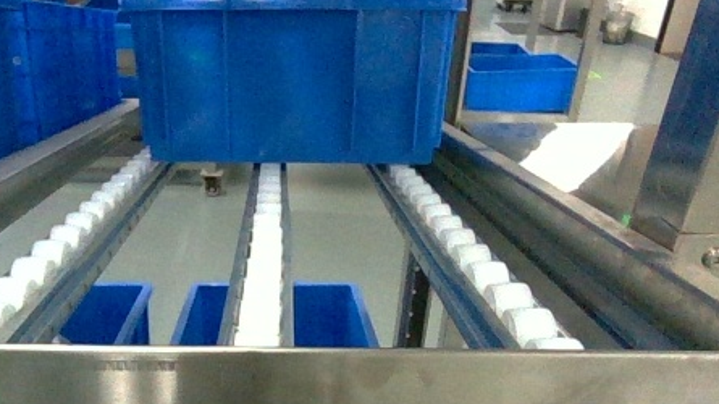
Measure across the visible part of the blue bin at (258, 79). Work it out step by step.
True span: about 32.2 cm
Endpoints: (139, 78), (446, 81)
Span in the image = sqrt((446 - 139)^2 + (81 - 78)^2) = 307 px
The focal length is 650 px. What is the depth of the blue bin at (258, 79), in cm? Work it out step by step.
Distance = focal length * true span / span in the image = 650 * 32.2 / 307 = 68.2 cm
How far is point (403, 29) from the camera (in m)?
0.65
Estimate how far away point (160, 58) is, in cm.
67.9
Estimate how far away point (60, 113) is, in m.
0.84
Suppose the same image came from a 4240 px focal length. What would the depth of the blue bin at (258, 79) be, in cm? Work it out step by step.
Distance = focal length * true span / span in the image = 4240 * 32.2 / 307 = 444.7 cm
